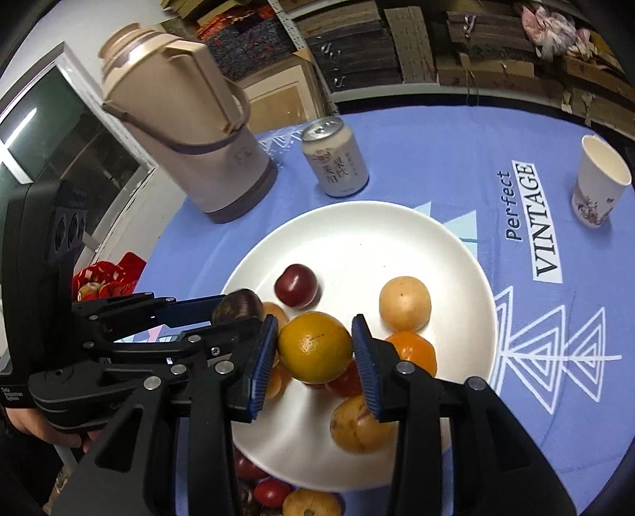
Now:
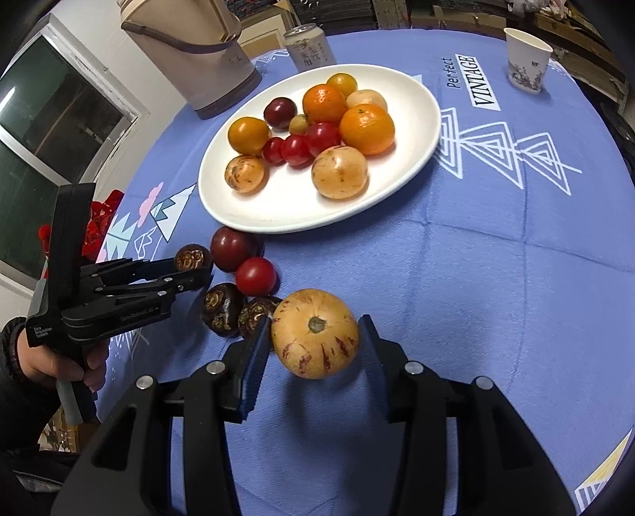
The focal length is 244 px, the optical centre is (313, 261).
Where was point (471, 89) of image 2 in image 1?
[533, 242]
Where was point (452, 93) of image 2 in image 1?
[512, 253]
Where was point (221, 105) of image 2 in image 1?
[233, 210]
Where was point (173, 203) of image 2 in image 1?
hidden
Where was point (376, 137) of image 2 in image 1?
hidden
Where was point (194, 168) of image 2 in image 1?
hidden
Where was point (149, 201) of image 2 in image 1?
hidden
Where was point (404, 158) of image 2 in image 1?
hidden
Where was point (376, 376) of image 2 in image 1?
on the gripper
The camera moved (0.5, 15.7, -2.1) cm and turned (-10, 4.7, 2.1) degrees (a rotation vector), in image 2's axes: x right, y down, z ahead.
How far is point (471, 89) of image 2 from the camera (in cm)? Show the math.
Match in image 1: (533, 242)
Lens distortion: too large to triangulate
Depth by eye ≈ 19.8 cm
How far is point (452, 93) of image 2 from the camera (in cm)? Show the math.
Match in image 1: (512, 253)
Lens distortion: too large to triangulate
Depth by eye ≈ 20.5 cm
